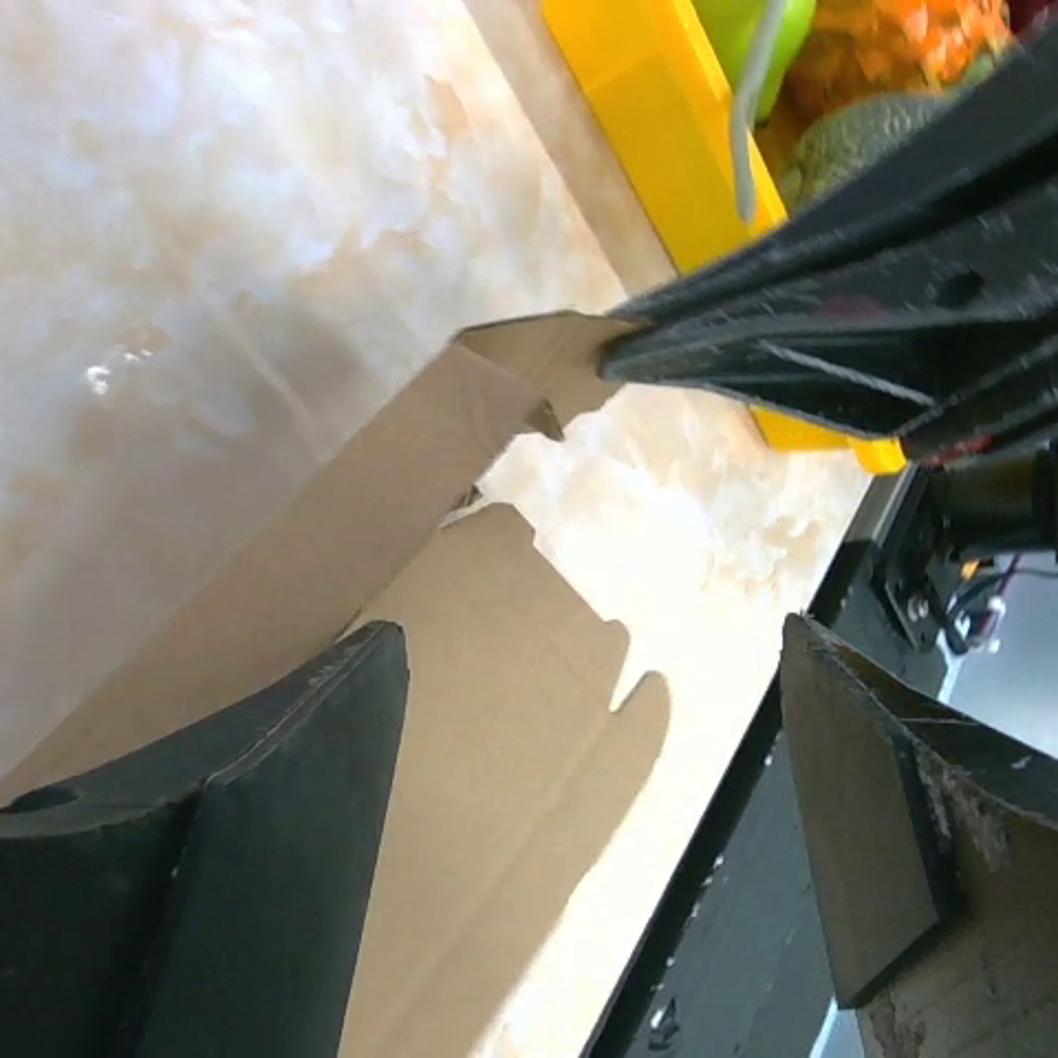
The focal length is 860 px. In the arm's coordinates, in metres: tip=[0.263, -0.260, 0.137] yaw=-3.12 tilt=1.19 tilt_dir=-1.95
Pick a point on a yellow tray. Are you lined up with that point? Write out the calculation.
Yellow tray: at (640, 56)
Where the gripper would land, going straight down: (282, 648)
Gap right in the image ~ 0.099 m
Gap up in the image ~ 0.209 m
Image right, in the arm's axes = (cos(yaw), sin(yaw)) = (cos(-3.12), sin(-3.12)) = (-1.000, -0.022)
Image up, in the arm's axes = (-sin(yaw), cos(yaw)) = (0.022, -1.000)
Move = gap right * image right + gap up * image up = 0.099 * (-1.000, -0.022) + 0.209 * (0.022, -1.000) = (-0.094, -0.211) m
Target = tip + move = (0.263, -0.260) + (-0.094, -0.211) = (0.169, -0.471) m
Distance to move = sqrt((-0.094)**2 + (-0.211)**2) = 0.231 m
Lined up (within 0.02 m)? 0.231 >= 0.02, so no
